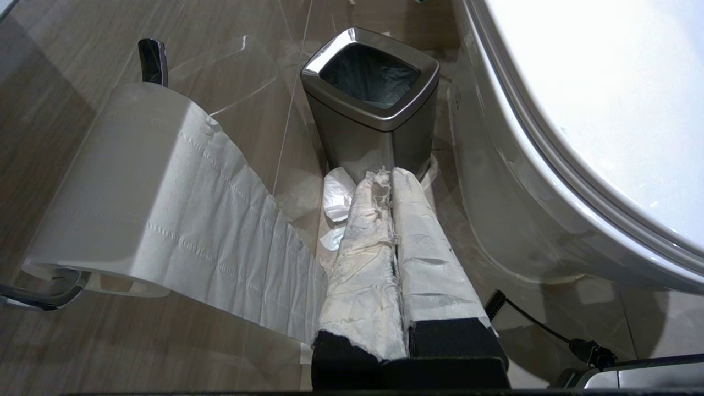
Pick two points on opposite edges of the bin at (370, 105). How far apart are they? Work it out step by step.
Physical size ≈ 24.0 cm
Edges: (308, 100), (434, 112)
Apparent size = √((434 - 308)² + (112 - 100)²) = 127 px
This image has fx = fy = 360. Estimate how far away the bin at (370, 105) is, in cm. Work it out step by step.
Distance = focal length × physical size / apparent size = 360 × 24.0 / 127 = 68.0 cm
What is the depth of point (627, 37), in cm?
38.3
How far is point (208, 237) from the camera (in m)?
0.21
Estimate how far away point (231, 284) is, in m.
0.23
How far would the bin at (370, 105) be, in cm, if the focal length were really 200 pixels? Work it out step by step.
Distance = focal length × physical size / apparent size = 200 × 24.0 / 127 = 37.8 cm
